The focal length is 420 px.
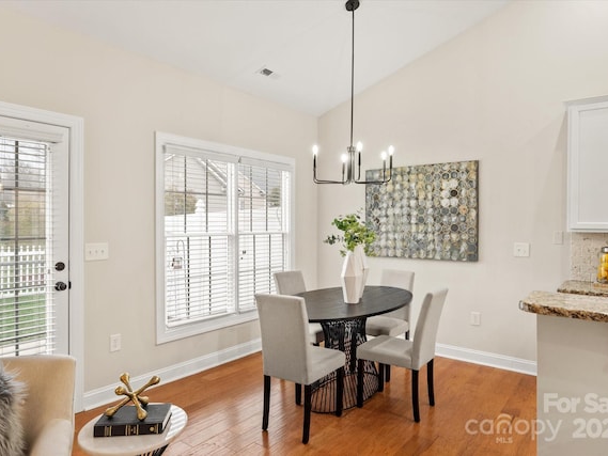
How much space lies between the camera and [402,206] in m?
4.39

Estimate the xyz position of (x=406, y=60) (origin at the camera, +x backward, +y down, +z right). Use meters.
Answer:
(-4.28, -1.73, 1.06)

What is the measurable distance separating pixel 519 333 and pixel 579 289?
893 millimetres

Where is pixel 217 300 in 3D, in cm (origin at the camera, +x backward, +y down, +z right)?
(-396, 69, -82)

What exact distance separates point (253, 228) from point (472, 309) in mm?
2330

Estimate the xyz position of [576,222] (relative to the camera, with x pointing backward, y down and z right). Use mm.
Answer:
(-3228, -42, 2140)

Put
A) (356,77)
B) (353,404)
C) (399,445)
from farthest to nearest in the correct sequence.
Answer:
(356,77), (353,404), (399,445)

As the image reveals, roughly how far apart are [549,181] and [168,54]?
339cm

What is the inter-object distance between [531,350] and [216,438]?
2.80m

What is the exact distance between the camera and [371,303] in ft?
10.2

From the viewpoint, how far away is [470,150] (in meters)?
4.00

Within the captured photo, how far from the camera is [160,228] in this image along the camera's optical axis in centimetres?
346

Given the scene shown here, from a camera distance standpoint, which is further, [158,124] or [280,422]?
[158,124]

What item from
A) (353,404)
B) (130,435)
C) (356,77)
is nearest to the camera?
(130,435)

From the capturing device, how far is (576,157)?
320cm

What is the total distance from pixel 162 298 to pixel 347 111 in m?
2.94

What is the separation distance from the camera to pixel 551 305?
5.05 ft

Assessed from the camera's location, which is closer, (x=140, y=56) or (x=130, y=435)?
(x=130, y=435)

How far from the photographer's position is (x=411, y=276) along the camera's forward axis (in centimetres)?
389

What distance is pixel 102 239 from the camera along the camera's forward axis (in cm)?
309

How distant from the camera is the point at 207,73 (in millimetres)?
3754

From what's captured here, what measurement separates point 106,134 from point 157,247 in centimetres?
95

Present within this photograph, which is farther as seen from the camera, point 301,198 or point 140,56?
point 301,198
